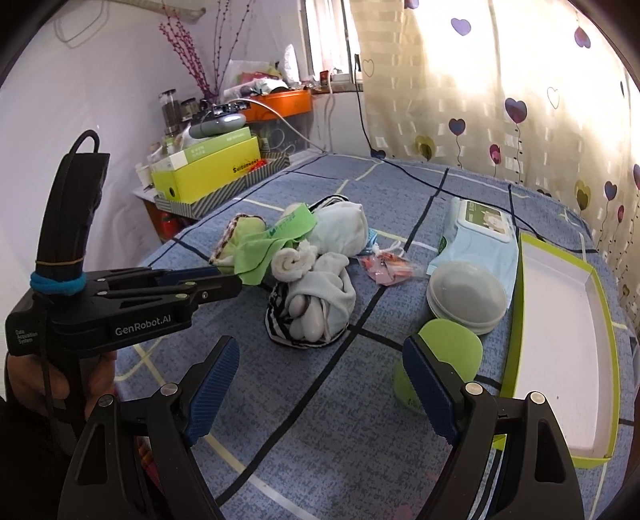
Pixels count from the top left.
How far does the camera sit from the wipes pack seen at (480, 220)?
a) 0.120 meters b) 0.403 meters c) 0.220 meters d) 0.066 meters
c)
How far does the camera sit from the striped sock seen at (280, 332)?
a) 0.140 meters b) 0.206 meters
b)
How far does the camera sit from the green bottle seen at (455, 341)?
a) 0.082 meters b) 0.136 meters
b)
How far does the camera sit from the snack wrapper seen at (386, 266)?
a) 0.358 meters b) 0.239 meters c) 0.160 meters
b)
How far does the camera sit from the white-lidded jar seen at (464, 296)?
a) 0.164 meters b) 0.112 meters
a)
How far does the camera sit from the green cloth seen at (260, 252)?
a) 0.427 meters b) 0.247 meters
b)
